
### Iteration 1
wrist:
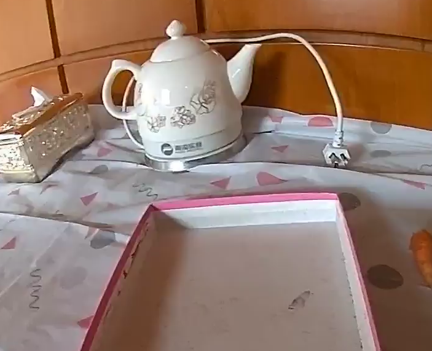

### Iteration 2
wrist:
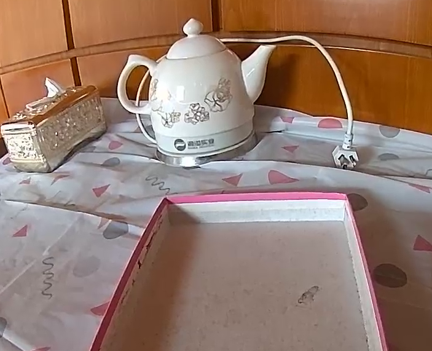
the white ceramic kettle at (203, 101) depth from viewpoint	491 mm
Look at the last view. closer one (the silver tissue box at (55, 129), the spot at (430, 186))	the spot at (430, 186)
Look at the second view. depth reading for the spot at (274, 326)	254 mm
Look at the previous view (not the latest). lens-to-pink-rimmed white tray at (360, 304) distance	227 mm
